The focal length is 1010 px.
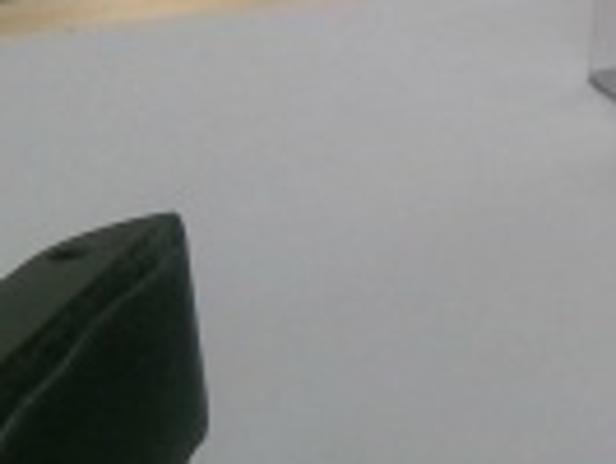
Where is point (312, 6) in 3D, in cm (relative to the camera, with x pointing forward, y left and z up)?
(46.9, -0.4, 10.3)

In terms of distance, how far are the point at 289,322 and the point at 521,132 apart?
13.1 centimetres

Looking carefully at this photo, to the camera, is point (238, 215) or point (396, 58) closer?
point (238, 215)

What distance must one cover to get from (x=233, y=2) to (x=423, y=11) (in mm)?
110

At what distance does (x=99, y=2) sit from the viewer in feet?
1.740

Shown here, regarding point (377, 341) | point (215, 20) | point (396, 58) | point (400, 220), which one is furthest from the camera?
point (215, 20)

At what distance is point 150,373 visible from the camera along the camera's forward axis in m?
0.087

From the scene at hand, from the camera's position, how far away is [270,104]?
1.282 ft

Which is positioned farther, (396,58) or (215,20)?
(215,20)

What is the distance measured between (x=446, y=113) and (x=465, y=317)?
119 millimetres

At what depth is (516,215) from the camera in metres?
0.323

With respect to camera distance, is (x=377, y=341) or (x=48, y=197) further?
(x=48, y=197)

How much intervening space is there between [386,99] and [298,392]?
15.9cm

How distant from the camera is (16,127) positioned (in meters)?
0.382

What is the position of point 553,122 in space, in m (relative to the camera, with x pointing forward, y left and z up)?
(0.373, -0.093, 0.041)

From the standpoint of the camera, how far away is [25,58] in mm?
426

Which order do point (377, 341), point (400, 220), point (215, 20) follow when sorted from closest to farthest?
1. point (377, 341)
2. point (400, 220)
3. point (215, 20)

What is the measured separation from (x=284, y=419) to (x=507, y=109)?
17.7 centimetres

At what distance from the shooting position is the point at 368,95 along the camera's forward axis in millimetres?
396

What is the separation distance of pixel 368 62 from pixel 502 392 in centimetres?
19.7

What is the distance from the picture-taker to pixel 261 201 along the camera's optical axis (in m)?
0.336

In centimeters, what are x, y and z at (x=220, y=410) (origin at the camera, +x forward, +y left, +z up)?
(26.1, 2.0, -4.3)

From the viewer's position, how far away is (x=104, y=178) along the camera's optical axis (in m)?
0.352
